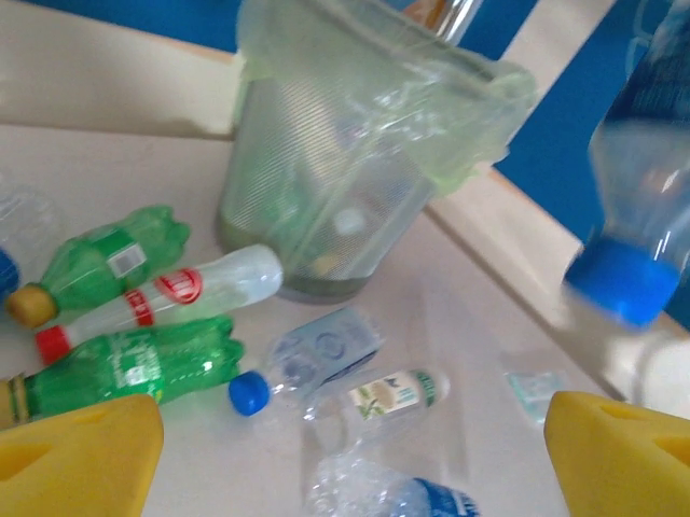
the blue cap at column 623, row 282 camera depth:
13.5 centimetres
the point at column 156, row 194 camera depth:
51.2 centimetres
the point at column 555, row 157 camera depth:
71.4 centimetres
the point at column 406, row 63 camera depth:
30.0 centimetres
